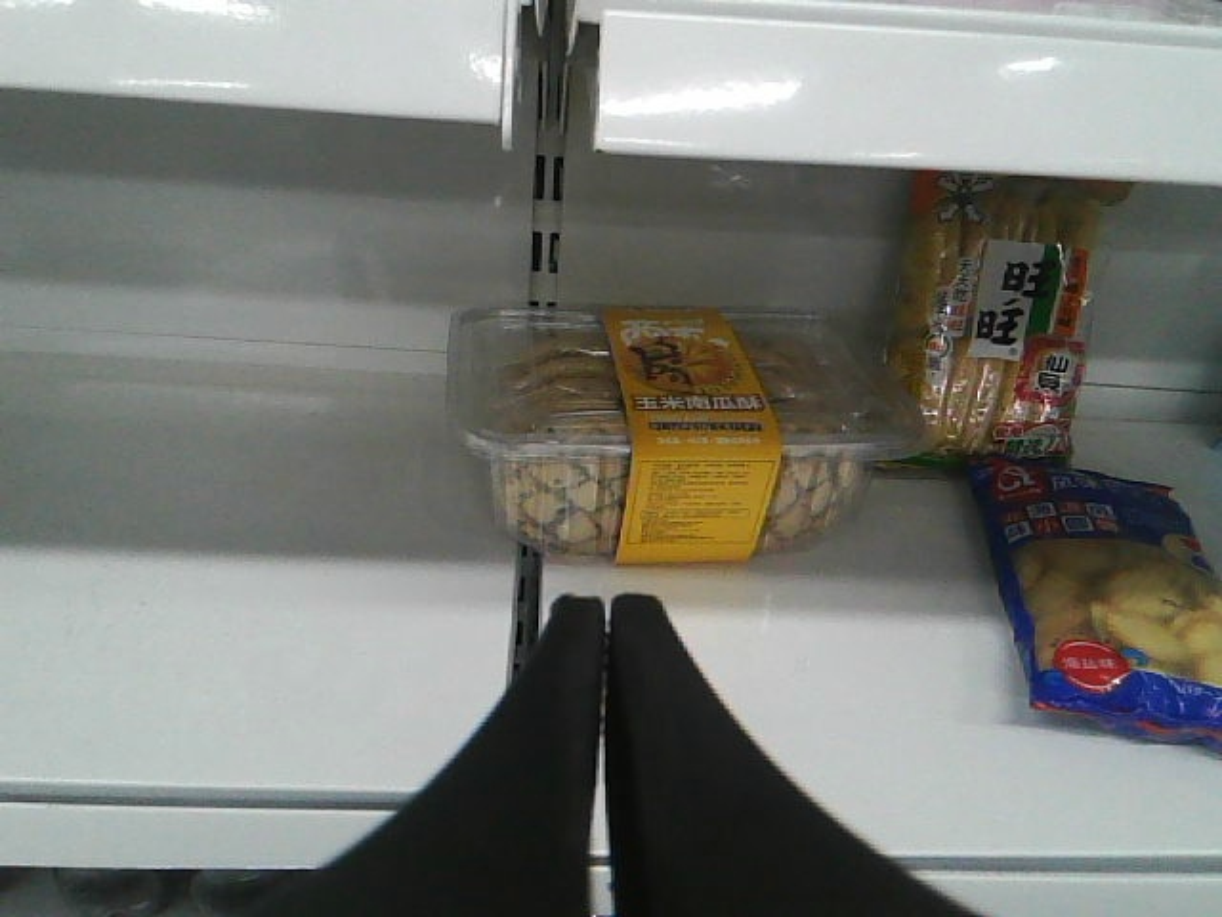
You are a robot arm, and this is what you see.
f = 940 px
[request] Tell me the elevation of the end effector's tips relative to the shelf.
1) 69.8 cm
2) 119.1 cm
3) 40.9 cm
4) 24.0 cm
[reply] 4
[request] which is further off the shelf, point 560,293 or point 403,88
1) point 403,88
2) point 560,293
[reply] 1
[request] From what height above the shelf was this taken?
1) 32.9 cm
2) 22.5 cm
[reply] 1
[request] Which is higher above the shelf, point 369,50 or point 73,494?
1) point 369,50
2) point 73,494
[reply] 1
